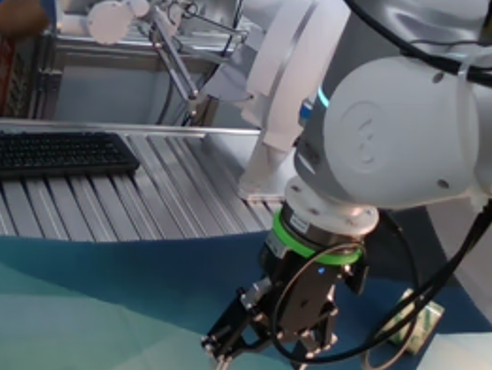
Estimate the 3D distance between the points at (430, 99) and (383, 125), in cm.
3.6
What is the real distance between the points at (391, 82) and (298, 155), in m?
0.229
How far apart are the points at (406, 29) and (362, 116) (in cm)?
12.2
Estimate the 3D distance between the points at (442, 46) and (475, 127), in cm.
12.9
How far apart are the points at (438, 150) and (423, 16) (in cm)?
15.5
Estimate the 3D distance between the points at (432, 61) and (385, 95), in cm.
3.6
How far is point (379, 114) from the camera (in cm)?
54.0
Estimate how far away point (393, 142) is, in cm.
53.5
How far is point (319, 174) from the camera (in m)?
0.739
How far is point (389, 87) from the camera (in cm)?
53.5
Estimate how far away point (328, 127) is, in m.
0.577
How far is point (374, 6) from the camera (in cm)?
66.2
